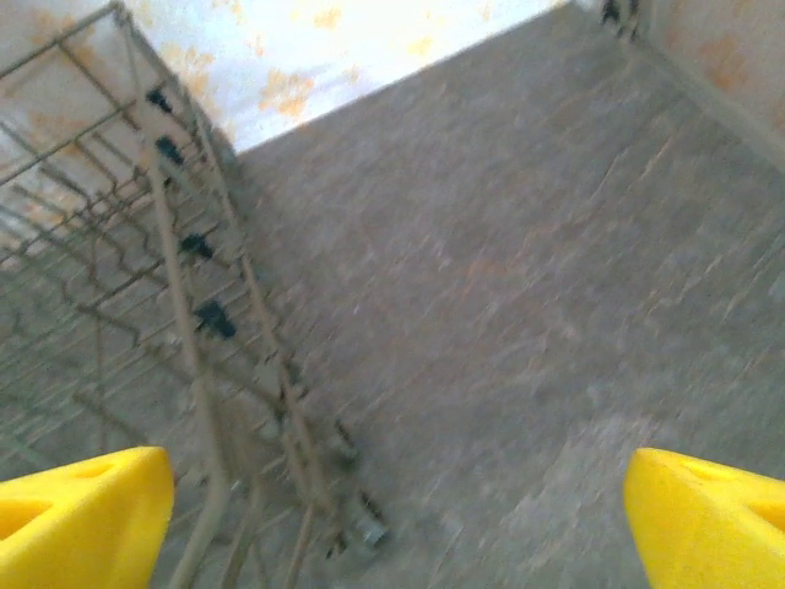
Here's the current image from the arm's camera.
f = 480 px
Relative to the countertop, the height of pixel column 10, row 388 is 0 inches.
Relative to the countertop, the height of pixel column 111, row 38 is 6 inches.
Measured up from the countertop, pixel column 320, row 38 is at 3 inches.
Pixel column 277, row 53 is 3 inches above the countertop.
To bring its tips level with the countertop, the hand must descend 7 inches.
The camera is 11 inches above the countertop.
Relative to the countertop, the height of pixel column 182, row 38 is 5 inches.
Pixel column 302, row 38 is 3 inches above the countertop.
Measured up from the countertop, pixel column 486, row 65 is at 0 inches.
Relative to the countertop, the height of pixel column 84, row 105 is 4 inches.
